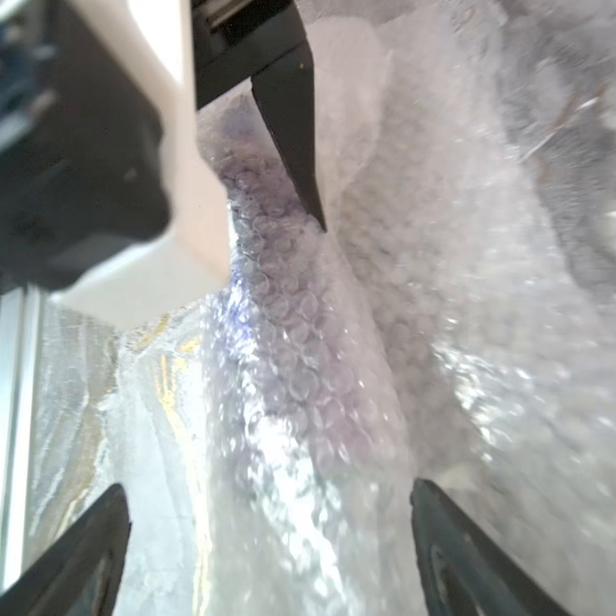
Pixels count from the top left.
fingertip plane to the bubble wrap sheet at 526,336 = 6.5 cm
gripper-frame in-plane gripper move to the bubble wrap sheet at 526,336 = right 10.6 cm, up 0.9 cm
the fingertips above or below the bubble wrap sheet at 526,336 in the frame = below
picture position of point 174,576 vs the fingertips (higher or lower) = lower
